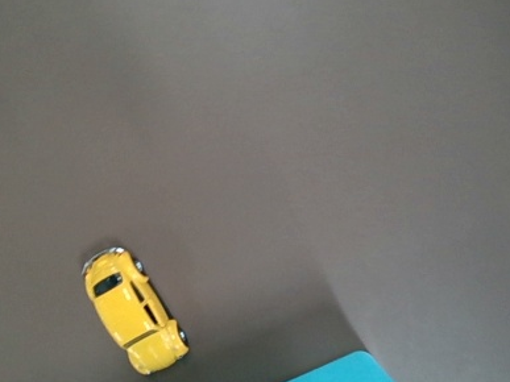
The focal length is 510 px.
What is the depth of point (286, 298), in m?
0.421
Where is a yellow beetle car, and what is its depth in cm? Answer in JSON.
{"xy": [131, 308], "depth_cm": 39.3}
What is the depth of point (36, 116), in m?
0.401
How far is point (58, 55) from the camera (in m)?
0.392
